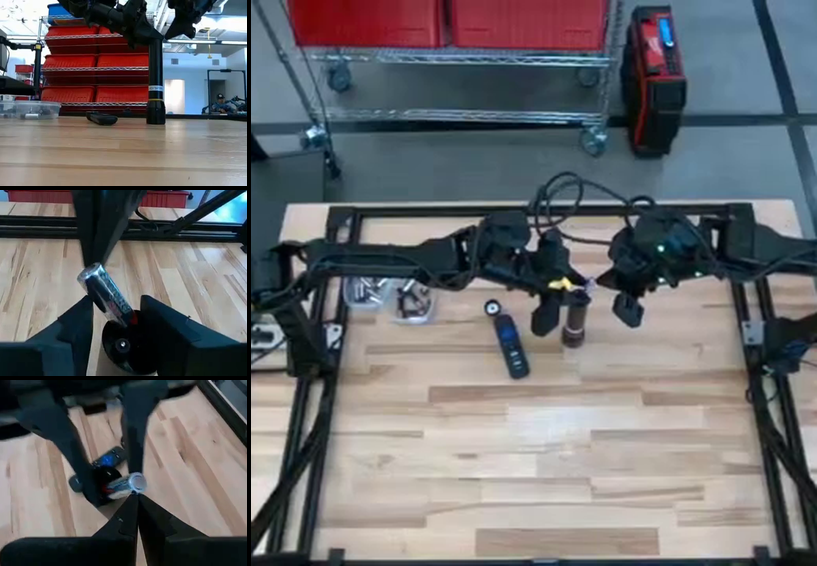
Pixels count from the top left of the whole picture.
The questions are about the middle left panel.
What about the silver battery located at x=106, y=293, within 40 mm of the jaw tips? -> yep
